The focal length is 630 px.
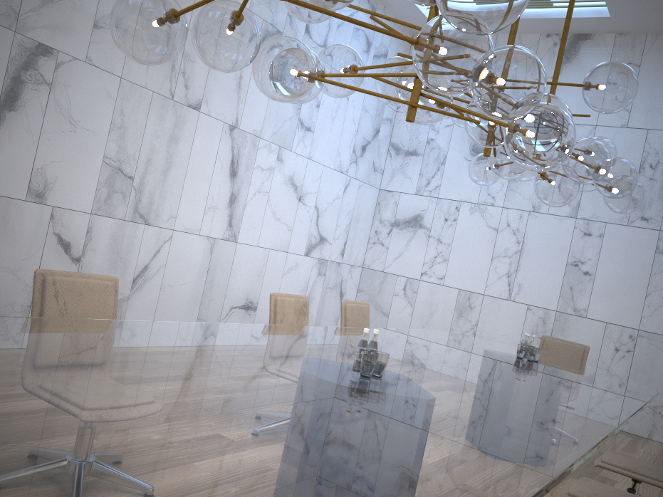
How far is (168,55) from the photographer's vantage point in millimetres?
2371

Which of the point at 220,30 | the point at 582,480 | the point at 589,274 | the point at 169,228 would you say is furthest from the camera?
the point at 589,274

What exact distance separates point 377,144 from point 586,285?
3.63 m

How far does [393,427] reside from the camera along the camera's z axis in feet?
7.03

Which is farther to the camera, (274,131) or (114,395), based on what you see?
(274,131)

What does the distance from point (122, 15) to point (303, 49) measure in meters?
0.75

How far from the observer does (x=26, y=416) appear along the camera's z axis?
4.94 ft

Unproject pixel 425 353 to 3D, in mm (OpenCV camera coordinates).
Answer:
(641, 717, 4300)

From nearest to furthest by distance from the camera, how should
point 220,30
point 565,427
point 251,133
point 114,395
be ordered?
point 114,395
point 220,30
point 565,427
point 251,133

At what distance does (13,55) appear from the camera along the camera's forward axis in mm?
4870

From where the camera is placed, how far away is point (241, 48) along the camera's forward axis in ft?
8.19

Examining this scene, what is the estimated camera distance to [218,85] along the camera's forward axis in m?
6.68

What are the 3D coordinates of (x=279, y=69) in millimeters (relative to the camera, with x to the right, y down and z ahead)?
(-217, -749, 2645)

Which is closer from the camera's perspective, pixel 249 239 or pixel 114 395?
pixel 114 395

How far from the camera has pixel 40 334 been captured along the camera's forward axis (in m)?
2.40

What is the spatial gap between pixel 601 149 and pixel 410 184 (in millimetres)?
5917

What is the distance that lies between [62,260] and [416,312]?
5.28 m

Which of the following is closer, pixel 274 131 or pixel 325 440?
pixel 325 440

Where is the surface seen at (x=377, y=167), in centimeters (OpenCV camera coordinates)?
(71, -125, 972)

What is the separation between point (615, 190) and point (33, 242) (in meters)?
4.51

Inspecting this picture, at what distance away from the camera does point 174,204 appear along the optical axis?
6.46m

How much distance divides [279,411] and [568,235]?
23.3ft

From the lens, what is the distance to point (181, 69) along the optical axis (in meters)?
6.23
